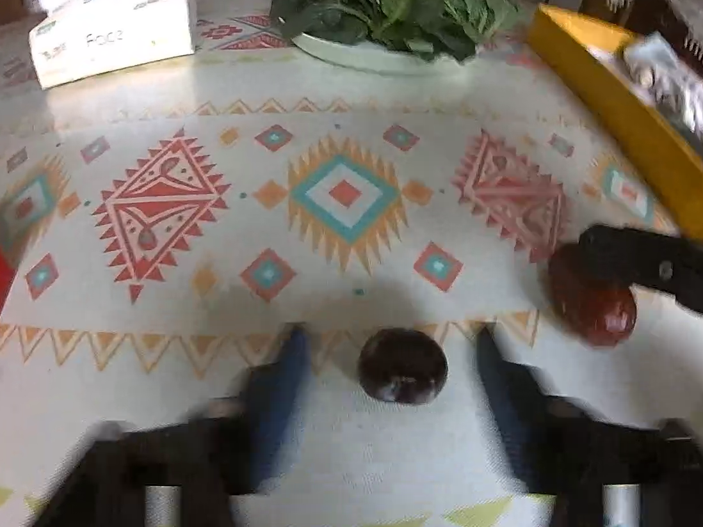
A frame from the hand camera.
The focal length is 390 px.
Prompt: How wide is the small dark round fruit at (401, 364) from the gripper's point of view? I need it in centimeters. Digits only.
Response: 2.8

